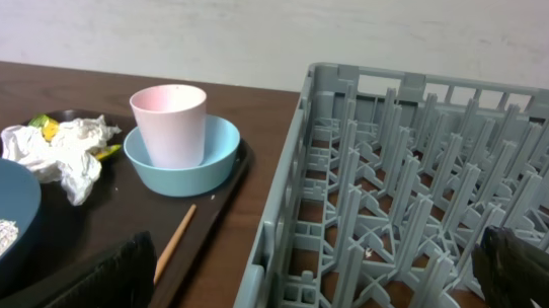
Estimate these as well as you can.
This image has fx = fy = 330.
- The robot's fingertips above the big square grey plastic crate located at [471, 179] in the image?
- No.
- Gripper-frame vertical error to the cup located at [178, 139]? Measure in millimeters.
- Down 69 mm.
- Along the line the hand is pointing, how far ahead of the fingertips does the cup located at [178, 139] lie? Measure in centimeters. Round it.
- About 23 cm.
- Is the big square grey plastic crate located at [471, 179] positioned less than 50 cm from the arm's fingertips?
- Yes.
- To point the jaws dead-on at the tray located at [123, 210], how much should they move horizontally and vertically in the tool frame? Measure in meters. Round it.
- Left 0.18 m, down 0.13 m.
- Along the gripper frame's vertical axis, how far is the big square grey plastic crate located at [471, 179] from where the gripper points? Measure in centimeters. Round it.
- Down 8 cm.
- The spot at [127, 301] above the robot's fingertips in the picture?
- No.
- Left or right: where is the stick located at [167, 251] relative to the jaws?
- Left.
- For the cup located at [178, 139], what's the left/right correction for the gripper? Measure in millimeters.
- Left 134 mm.
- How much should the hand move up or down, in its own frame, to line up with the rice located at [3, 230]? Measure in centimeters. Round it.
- Down 12 cm.
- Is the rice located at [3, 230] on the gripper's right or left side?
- Left.
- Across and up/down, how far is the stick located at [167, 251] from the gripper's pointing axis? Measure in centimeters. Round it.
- Left 12 cm, down 13 cm.
